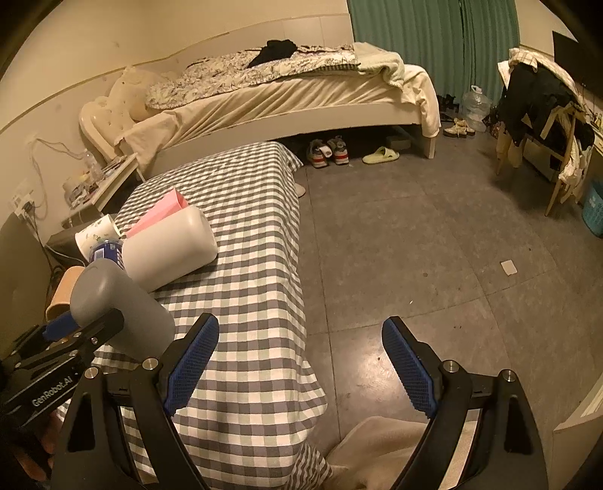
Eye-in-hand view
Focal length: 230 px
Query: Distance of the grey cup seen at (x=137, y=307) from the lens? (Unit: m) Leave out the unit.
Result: 0.161
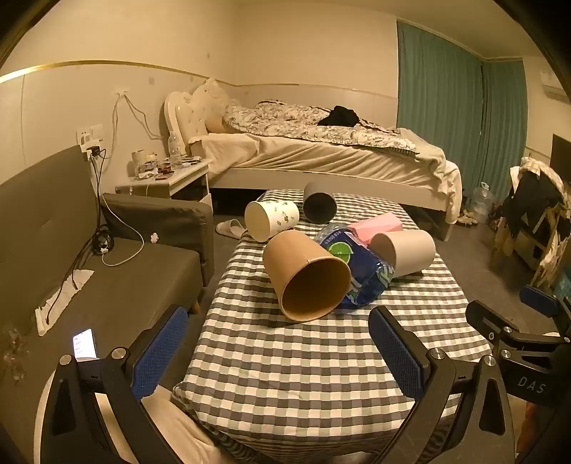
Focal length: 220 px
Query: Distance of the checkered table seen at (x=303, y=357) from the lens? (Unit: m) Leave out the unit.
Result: 0.207
